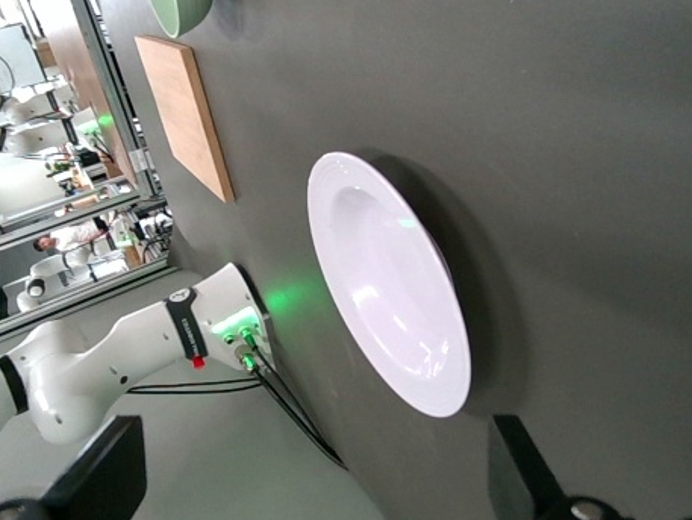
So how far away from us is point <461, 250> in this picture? about 39.5 centimetres
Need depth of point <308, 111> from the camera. about 52.7 centimetres
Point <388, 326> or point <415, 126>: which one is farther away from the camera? point <388, 326>
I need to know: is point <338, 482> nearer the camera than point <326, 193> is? no
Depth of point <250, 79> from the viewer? about 62.8 centimetres
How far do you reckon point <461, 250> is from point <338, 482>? about 64.5 centimetres
